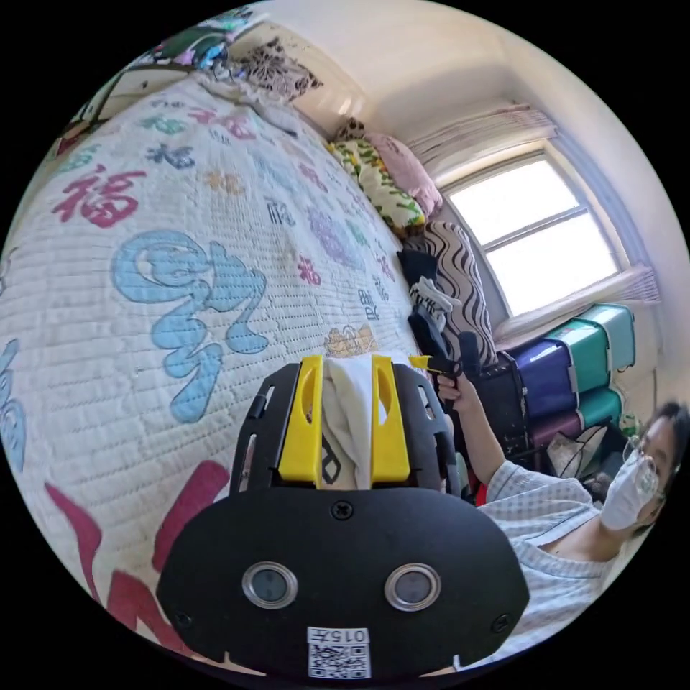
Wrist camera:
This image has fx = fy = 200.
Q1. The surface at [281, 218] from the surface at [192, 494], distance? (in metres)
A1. 0.363

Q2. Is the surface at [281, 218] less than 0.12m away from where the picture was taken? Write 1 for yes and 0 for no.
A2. 0

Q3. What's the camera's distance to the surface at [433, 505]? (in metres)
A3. 0.045

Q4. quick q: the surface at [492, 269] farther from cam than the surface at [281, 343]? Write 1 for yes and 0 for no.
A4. 1

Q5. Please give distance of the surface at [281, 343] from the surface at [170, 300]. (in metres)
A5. 0.123

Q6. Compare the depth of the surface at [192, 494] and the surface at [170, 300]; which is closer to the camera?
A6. surface at [192, 494]

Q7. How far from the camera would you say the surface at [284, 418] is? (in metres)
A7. 0.079

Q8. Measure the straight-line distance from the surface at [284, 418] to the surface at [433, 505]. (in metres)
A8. 0.064

